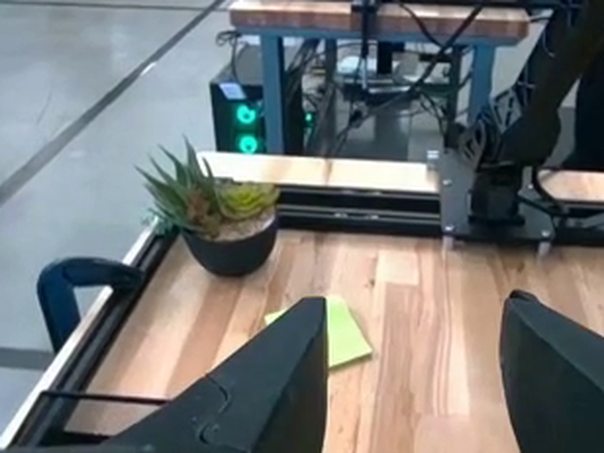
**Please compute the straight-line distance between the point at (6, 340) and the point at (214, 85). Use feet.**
3.2ft.

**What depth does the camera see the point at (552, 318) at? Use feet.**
0.3ft.

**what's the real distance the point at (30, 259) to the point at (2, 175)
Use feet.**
2.3ft.

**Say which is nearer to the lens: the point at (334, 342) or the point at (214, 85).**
The point at (334, 342).

